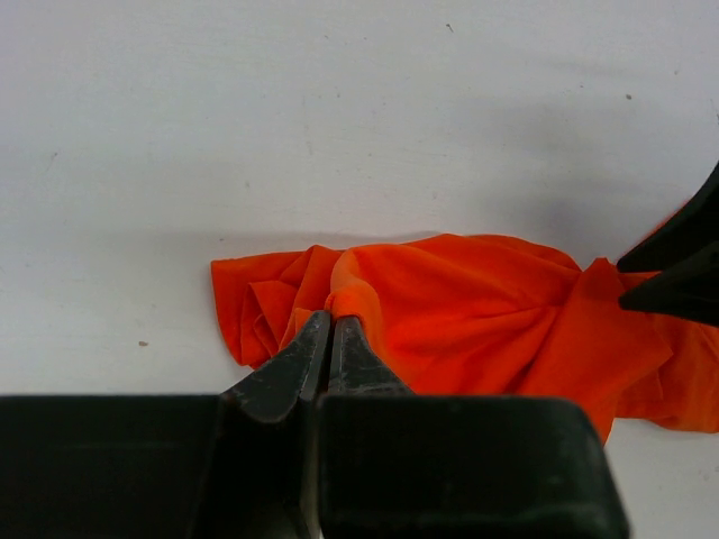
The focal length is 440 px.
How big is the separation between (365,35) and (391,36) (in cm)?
2.6

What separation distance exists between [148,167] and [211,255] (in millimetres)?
90

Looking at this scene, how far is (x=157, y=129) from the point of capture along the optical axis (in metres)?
0.370

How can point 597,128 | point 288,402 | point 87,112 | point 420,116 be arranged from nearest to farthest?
point 288,402 → point 87,112 → point 420,116 → point 597,128

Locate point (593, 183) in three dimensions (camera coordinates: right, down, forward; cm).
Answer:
(24.2, -9.0, 43.6)

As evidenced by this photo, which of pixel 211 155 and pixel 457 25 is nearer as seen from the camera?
pixel 211 155

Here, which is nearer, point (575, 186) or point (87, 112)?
point (87, 112)

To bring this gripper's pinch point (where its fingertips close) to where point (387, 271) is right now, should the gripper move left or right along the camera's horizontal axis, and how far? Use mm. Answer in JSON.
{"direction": "right", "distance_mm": 31}

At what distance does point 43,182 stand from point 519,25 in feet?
1.543

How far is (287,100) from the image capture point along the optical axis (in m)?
0.393

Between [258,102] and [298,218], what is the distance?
111 mm

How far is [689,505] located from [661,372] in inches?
5.32

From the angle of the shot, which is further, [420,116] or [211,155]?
[420,116]

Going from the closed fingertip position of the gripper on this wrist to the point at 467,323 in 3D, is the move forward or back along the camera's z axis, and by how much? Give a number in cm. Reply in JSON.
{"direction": "forward", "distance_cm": 20.4}

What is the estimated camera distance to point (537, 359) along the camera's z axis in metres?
0.364

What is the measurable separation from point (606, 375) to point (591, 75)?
312 millimetres

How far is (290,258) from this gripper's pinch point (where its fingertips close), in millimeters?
210

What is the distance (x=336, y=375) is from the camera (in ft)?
0.294

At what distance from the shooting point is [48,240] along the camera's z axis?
0.341 metres

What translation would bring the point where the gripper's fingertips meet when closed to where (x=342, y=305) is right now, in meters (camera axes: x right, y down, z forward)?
(0.002, -0.006, 0.004)

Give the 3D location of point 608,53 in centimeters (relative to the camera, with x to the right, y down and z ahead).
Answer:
(27.5, -23.6, 46.6)

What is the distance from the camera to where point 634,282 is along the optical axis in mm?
363

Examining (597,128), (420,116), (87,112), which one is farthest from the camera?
(597,128)

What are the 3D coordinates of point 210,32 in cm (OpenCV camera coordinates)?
(-12.6, -21.7, 39.2)

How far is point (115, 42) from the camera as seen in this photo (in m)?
0.376

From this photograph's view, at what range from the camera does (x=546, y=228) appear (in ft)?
1.372

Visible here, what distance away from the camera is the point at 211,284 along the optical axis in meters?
0.357
